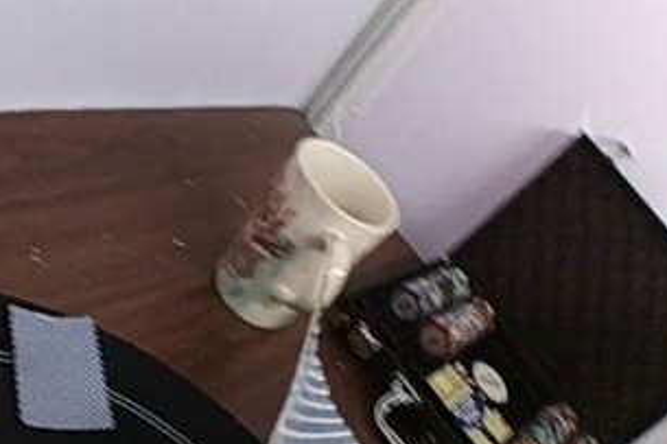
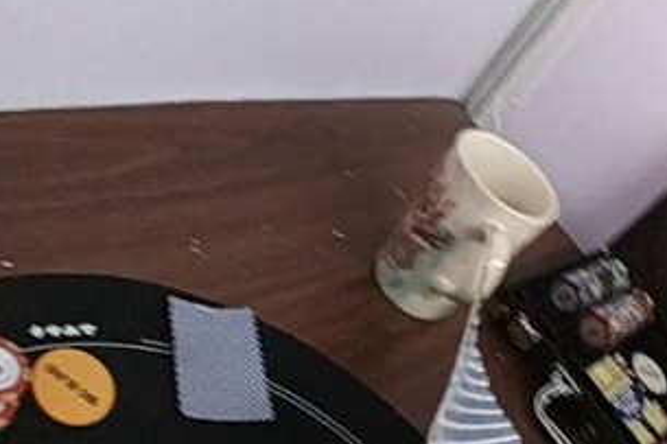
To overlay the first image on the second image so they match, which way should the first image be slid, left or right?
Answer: right
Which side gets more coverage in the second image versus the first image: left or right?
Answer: left
